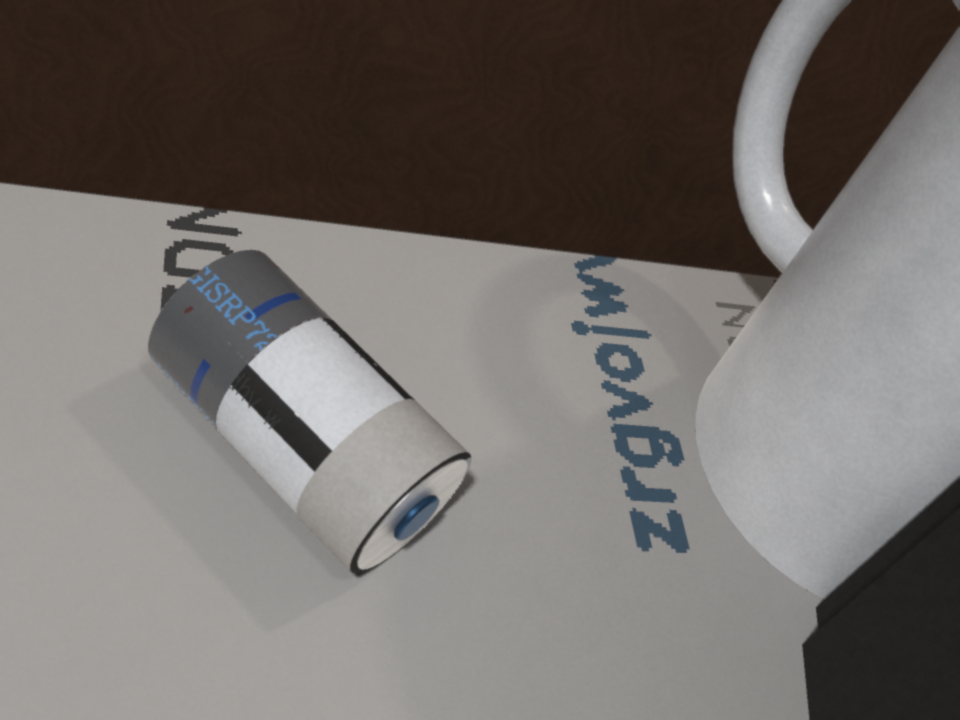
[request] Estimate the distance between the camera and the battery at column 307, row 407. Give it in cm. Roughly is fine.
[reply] 17
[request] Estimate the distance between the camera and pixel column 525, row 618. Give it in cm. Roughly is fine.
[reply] 19
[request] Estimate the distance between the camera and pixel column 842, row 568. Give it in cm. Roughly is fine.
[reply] 20
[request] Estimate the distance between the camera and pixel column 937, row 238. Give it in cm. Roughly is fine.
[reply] 16
